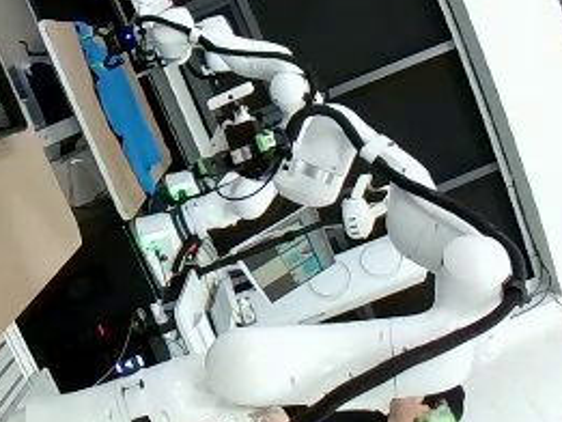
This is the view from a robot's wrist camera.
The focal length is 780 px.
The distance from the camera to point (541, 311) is 522 cm.
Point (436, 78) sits 500 cm from the camera.
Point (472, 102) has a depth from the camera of 504 cm.
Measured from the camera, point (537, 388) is 439 cm away.
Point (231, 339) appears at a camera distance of 103 cm.
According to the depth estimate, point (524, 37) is 460 cm from the camera.
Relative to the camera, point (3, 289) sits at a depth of 85 cm.
